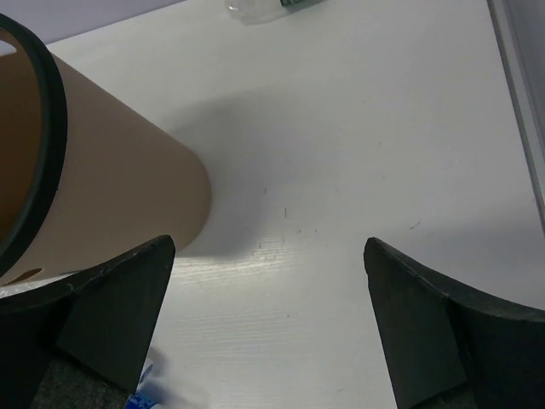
which of the surface at (355, 91) and the surface at (70, 257) does the camera see from farther away
Answer: the surface at (355, 91)
Let me know whether the surface at (518, 179) is farther from the camera than 63 cm. Reply YES or NO.
Answer: NO
how far is the surface at (355, 91) from the surface at (70, 257) in real life
Answer in centimeters.
Answer: 34.3 cm
Which is farther away in this picture, the surface at (102, 256) or the surface at (37, 15)?
Answer: the surface at (37, 15)
